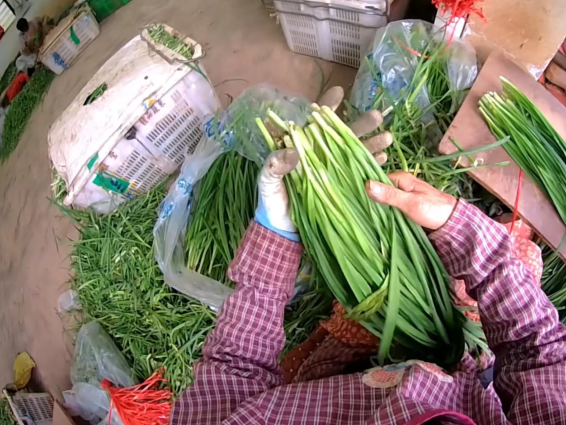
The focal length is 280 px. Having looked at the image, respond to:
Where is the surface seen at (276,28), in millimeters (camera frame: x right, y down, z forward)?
(-62, -852, 1085)

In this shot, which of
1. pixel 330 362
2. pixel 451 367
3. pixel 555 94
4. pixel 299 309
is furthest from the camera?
pixel 555 94

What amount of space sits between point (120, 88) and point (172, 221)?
0.454m

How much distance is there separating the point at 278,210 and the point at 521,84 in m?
0.695

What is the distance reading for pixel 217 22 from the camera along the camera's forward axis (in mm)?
1227

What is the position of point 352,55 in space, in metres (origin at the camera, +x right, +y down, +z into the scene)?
(0.243, -0.597, 0.905)

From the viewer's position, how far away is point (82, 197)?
27.92 inches

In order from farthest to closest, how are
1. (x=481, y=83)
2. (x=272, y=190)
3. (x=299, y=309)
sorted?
1. (x=299, y=309)
2. (x=481, y=83)
3. (x=272, y=190)

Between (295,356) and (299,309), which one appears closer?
(295,356)

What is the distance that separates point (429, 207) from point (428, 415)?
0.199 metres

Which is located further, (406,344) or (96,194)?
(96,194)

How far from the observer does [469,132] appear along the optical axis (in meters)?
0.433

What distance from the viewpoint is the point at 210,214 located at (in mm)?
735

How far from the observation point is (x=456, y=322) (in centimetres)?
30.7

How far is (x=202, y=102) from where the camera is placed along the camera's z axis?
0.864m

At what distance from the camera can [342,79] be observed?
0.966m

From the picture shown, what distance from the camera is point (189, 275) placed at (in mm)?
705

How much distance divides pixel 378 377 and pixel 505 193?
1.338 ft

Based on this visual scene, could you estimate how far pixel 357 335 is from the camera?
42.4cm

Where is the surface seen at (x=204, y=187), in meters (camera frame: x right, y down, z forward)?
(-0.202, -0.064, 0.691)

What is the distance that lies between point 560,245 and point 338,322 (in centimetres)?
50.0

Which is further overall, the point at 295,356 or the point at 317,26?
the point at 317,26

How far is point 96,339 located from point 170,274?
48.5 centimetres
